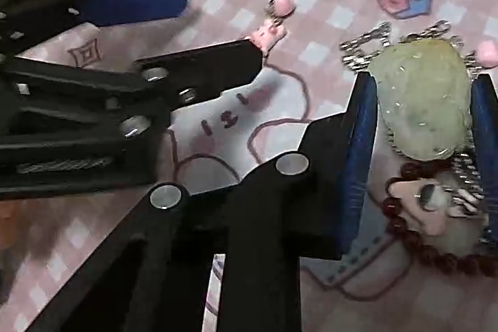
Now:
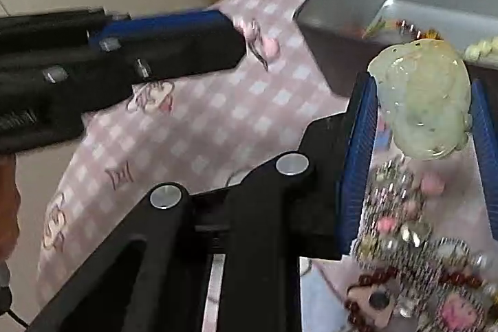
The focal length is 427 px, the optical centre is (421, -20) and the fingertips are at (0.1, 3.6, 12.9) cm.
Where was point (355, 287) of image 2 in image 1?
[396, 181]
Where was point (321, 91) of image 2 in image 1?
out of view
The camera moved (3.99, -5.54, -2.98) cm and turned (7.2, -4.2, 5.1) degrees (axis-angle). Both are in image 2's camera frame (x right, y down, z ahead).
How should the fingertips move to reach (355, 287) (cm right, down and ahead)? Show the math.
Match in image 1: (396, 181)
Lens distortion: too large to triangulate
Depth ≈ 16.0 cm
Right of the camera ≈ -3.1 cm
Down from the camera ≈ 14.5 cm
From the fingertips = (right, down, depth) − fingertips = (-3.1, 14.5, 16.0) − (0.1, 3.6, 12.9) = (-3.2, 10.9, 3.1) cm
Is that point where the fingertips would close? no
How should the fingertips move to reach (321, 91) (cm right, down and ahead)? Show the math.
Match in image 1: out of view, so can't triangulate
Depth ≈ 27.1 cm
Right of the camera ≈ -6.6 cm
Down from the camera ≈ 7.4 cm
From the fingertips = (right, down, depth) − fingertips = (-6.6, 7.4, 27.1) − (0.1, 3.6, 12.9) = (-6.7, 3.8, 14.2) cm
Is that point where the fingertips would close? no
